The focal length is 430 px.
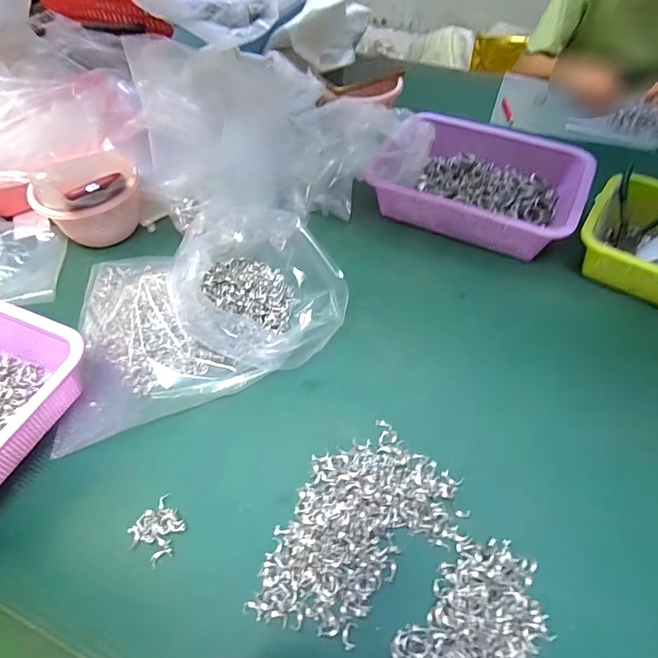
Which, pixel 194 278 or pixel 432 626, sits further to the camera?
pixel 194 278

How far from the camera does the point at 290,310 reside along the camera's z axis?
0.575m

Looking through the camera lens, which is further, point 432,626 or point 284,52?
point 284,52

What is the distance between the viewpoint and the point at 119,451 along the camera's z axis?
0.456 meters

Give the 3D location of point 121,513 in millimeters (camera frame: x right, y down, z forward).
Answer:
(-205, 182, 417)

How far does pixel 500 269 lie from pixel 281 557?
49.0 cm

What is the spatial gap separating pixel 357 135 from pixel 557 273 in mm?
366

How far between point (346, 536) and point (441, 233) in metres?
0.460

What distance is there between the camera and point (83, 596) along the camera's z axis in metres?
0.374

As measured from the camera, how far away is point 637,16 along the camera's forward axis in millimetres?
985

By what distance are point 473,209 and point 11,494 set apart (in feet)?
2.194

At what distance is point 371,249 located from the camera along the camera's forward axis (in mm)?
663

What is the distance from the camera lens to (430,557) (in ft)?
1.291

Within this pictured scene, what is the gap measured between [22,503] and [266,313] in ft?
1.071

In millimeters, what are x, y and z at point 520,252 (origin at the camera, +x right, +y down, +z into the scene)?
(278, -111, 630)

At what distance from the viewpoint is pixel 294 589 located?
14.72 inches

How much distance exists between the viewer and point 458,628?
1.157ft

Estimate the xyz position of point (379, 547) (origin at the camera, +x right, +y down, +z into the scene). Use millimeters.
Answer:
(47, 204, 396)

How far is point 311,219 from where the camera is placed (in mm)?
691

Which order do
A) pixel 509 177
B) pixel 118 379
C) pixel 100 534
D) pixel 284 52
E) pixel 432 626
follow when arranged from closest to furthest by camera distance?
pixel 432 626, pixel 100 534, pixel 118 379, pixel 509 177, pixel 284 52

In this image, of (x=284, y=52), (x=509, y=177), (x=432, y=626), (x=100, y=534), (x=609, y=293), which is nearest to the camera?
(x=432, y=626)

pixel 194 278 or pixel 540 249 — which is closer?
pixel 194 278

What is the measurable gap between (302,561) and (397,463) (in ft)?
0.437
